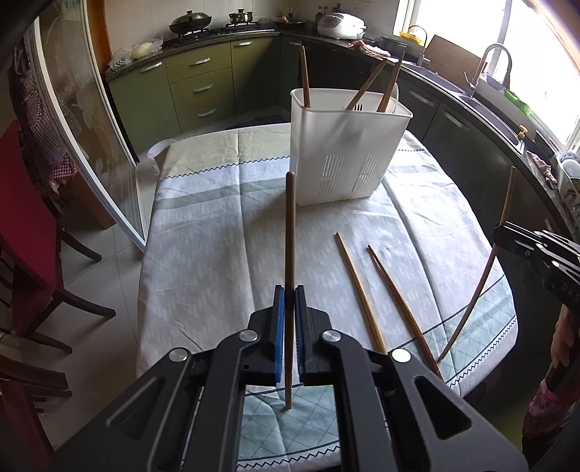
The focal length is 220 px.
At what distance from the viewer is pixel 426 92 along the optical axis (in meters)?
0.648

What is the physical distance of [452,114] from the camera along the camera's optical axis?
0.601 m

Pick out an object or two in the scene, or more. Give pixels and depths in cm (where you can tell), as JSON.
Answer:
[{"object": "glass sliding door", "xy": [83, 120]}, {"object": "pale patterned cloth", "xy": [217, 236], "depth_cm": 29.0}, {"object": "dark brown chopstick", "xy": [290, 224]}, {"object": "red chair", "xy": [25, 236]}, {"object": "white slotted utensil holder", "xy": [348, 152], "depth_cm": 24.3}]

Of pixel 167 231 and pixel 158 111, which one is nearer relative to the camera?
pixel 167 231

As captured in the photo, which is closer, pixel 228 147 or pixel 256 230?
pixel 256 230

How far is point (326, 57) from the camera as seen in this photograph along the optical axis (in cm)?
97.7

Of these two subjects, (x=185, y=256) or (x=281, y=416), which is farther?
(x=185, y=256)

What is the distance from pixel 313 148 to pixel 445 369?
1.070ft

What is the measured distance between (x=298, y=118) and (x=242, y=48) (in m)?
1.539

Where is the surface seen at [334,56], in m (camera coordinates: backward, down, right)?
(-0.934, -1.019, 0.261)

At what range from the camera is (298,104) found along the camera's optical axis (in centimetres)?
19.4

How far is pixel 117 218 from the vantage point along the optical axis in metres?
0.713

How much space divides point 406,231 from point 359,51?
105.4 cm

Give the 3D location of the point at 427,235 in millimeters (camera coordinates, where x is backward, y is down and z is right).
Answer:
(-307, -4, 222)

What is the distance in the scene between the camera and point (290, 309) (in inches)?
4.67

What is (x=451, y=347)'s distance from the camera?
216 mm

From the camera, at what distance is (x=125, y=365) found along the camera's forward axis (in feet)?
2.312

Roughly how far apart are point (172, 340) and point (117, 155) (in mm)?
1262
